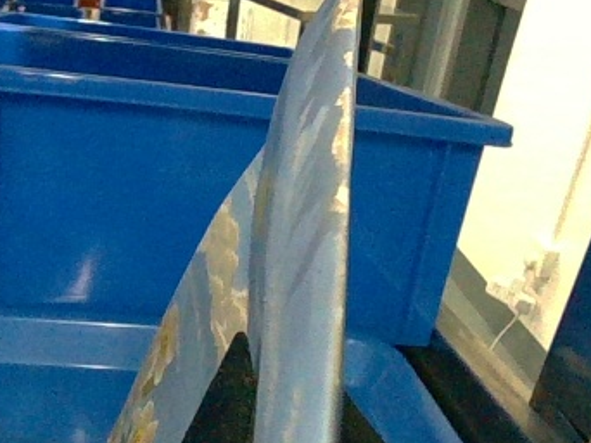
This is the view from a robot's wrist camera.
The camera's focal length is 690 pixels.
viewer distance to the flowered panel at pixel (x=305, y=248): 0.083 m
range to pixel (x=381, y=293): 0.492 m
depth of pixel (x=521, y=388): 0.474 m
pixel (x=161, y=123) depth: 0.409 m
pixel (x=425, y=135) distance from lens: 0.445 m
